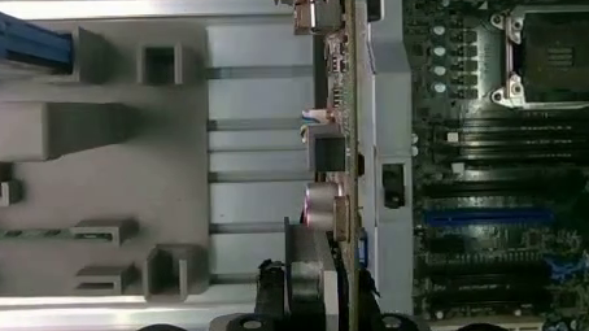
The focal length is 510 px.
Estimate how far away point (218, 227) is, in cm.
39.3
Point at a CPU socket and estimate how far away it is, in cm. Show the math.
Location: (561, 46)
Endpoints: (556, 5), (556, 108)
Apparent size = 108 − 5 = 103 px
Actual size ≈ 7.5 cm
Distance = focal length × actual size / apparent size = 510 × 7.5 / 103 = 37.1 cm
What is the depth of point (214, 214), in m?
0.393
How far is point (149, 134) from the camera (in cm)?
38.5
